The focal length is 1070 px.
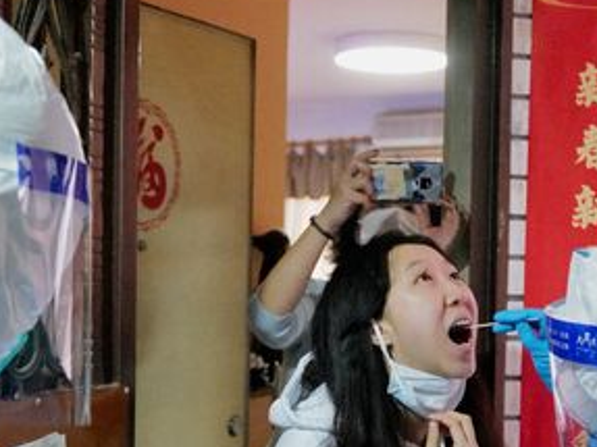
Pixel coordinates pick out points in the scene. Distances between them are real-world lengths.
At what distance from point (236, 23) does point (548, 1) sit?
1.06 m

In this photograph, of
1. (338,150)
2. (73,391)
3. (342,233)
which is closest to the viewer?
(73,391)

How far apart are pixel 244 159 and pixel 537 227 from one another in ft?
3.42

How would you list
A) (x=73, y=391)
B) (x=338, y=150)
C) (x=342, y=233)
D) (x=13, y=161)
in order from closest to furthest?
1. (x=13, y=161)
2. (x=73, y=391)
3. (x=342, y=233)
4. (x=338, y=150)

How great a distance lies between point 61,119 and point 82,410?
0.80 metres

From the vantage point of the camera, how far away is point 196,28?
331 cm

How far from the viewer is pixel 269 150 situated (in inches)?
149

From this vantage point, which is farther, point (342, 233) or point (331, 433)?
point (342, 233)

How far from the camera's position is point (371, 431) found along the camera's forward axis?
6.65 feet

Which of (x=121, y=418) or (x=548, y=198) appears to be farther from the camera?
(x=548, y=198)

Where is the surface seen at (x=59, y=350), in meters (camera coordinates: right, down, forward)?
(-0.35, 0.19, 1.60)

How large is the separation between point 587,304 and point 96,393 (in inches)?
38.2

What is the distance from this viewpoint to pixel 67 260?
51.7 inches

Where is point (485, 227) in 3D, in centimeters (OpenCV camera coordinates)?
(51, 1, 287)

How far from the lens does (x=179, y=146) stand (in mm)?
3245

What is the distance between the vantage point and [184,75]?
10.7ft

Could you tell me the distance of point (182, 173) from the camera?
3.25 metres

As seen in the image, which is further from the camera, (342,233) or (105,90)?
(342,233)

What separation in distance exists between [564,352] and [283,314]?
1.21 m

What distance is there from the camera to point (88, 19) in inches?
82.7

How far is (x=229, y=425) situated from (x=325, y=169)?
6598 millimetres

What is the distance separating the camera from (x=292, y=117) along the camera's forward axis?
9687 mm

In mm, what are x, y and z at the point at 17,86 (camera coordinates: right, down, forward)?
(-302, -147, 1181)
